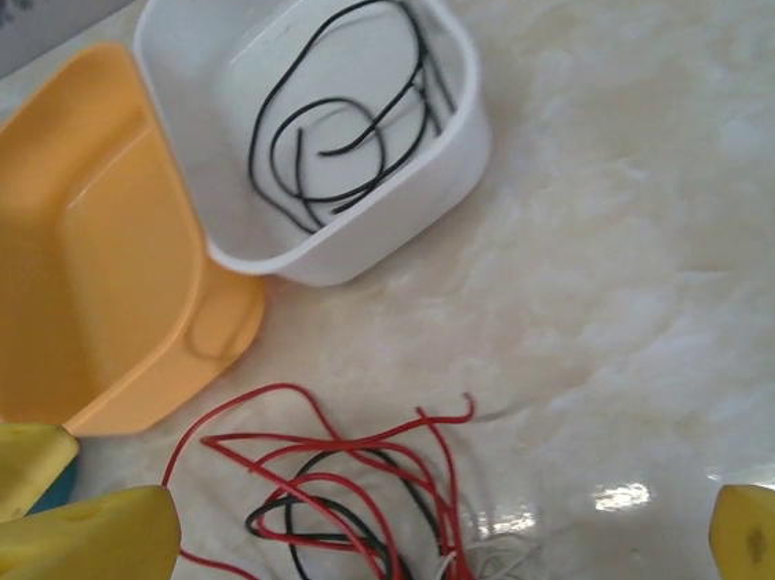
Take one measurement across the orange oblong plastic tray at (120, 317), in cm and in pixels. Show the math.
True size ≈ 22.2 cm
Opposite edges: (132, 59), (132, 431)
Size in pixels = 431 − 59 = 372 px
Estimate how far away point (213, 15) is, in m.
0.37
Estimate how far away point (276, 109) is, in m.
0.36
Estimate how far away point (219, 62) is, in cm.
38.4
